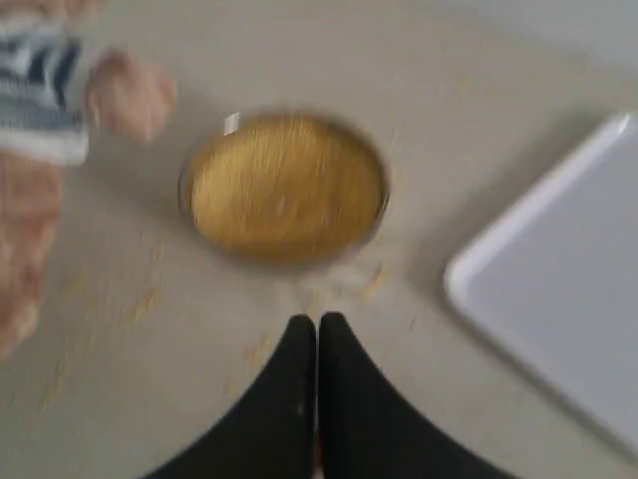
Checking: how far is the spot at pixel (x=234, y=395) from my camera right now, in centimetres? Around 30.0 cm.
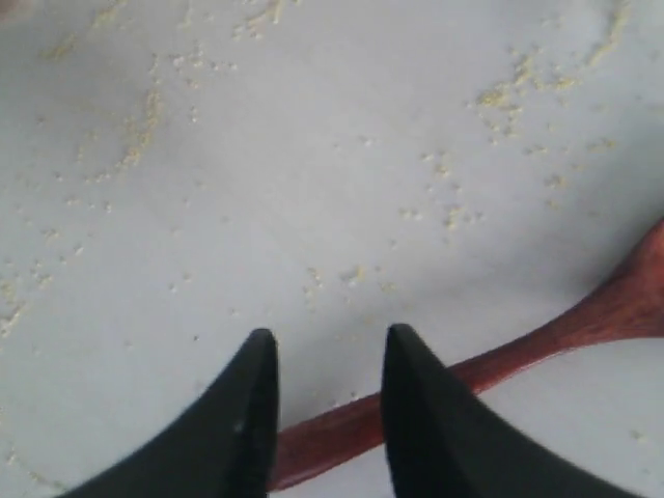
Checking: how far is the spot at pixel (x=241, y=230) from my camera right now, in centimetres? Around 17.9 cm.
